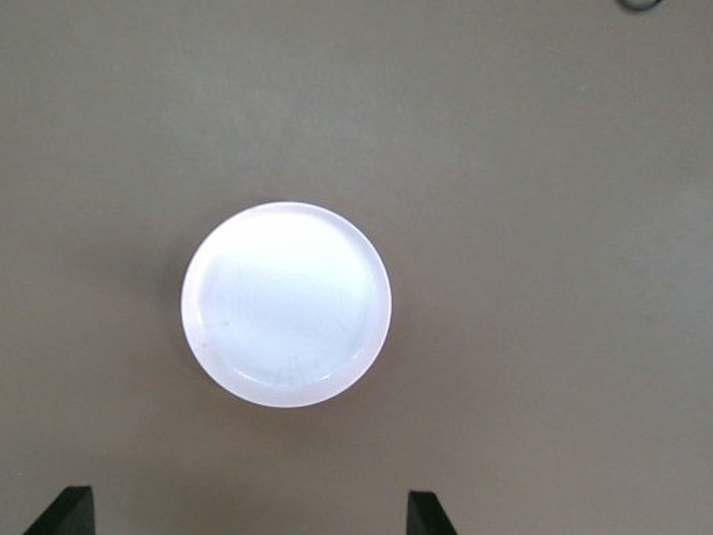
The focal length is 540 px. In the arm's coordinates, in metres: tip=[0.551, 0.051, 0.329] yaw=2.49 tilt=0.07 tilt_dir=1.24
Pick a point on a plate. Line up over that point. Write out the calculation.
Plate: pixel (284, 306)
Where the gripper would land: (266, 310)
Offset right in the image ≈ 0.017 m
Offset up in the image ≈ 0.003 m
Image right, in the arm's axes = (cos(yaw), sin(yaw)) = (cos(2.49), sin(2.49)) = (-0.795, 0.606)
Image up, in the arm's axes = (-sin(yaw), cos(yaw)) = (-0.606, -0.795)
Move = offset right × image right + offset up × image up = 0.017 × (-0.795, 0.606) + 0.003 × (-0.606, -0.795) = (-0.015, 0.008) m
Goal = tip + move = (0.551, 0.051) + (-0.015, 0.008) = (0.536, 0.059) m
Distance to move = √((-0.015)² + 0.008²) = 0.017 m
Lined up before moving (within 0.02 m)? 0.017 < 0.02, so yes
